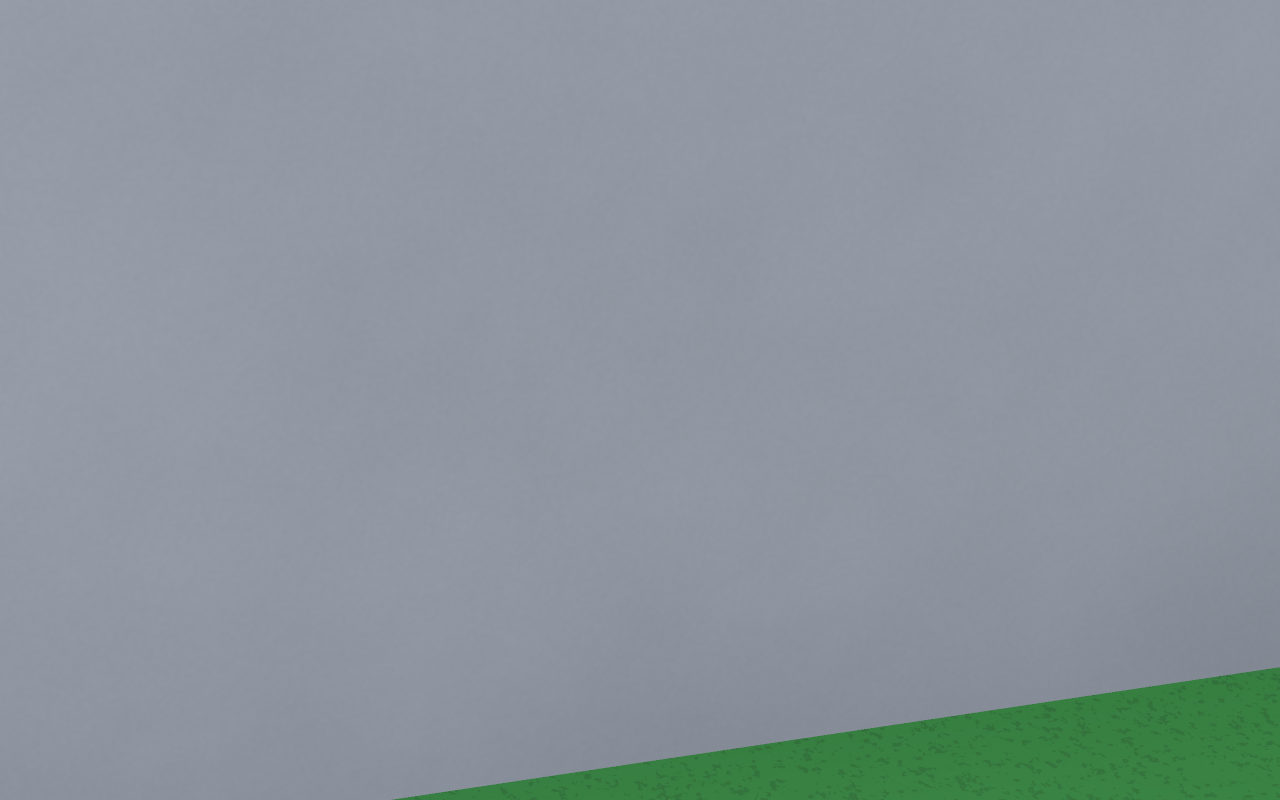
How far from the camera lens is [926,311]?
602 millimetres

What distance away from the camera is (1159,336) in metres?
0.621

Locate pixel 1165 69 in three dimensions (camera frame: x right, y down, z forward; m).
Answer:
(0.063, -0.039, 0.599)

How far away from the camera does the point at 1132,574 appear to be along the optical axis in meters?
0.641

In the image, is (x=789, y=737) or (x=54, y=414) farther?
(x=789, y=737)

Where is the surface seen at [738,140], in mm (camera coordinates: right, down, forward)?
(11, -30, 576)

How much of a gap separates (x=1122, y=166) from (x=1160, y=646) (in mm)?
76

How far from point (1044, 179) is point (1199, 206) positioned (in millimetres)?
24

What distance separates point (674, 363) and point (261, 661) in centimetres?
6.0

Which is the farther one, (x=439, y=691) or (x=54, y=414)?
(x=439, y=691)

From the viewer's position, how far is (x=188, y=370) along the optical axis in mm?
558

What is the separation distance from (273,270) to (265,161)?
14 millimetres

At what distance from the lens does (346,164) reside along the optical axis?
553mm

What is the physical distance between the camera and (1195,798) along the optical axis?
63.2cm

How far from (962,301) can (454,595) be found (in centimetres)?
7.1

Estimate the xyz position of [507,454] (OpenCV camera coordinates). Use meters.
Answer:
(-0.015, 0.006, 0.585)

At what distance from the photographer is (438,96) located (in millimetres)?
554

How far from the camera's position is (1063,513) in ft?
2.066

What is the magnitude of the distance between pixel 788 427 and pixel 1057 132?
0.048 m

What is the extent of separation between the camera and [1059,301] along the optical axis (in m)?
0.611

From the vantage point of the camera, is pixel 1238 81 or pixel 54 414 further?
pixel 1238 81
